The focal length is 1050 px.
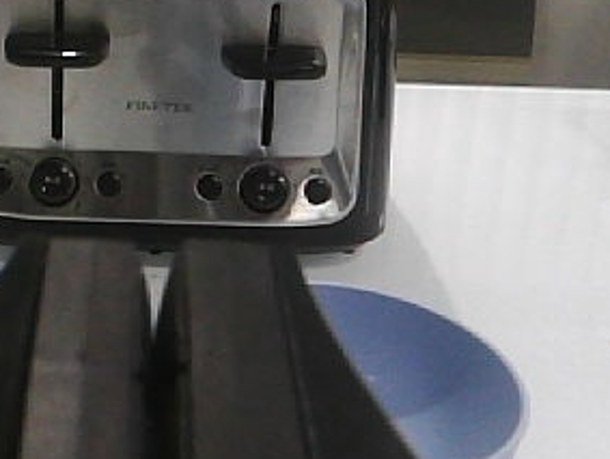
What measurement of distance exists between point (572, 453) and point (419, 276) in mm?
159

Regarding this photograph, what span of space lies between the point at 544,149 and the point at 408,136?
0.102 m

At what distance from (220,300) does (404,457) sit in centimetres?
2.6

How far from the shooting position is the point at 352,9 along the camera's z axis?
55.7cm

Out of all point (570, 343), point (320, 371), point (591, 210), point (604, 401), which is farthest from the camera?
point (591, 210)

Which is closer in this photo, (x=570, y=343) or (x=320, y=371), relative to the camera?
(x=320, y=371)

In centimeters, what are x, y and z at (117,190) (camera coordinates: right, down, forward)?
(-10.2, -2.0, 57.7)

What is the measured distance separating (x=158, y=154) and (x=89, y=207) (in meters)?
0.048

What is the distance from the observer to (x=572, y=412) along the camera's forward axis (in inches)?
20.25

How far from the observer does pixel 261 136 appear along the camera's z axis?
0.582 metres

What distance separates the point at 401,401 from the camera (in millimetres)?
468

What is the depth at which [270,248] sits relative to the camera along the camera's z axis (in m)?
0.117

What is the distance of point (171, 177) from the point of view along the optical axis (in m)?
0.581

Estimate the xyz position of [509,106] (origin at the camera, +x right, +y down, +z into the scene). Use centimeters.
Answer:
(17.6, -10.8, 94.5)

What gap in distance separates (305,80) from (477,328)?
155mm

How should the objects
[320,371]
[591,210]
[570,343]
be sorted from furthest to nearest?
[591,210]
[570,343]
[320,371]

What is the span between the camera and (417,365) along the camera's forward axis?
0.465 meters

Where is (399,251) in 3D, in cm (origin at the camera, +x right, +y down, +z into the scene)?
(5.6, 1.2, 65.4)

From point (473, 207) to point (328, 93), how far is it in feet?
0.611

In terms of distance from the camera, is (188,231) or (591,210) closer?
(188,231)

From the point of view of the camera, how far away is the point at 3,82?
549 millimetres

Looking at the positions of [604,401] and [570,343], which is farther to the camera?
[570,343]

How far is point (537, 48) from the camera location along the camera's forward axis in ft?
5.784
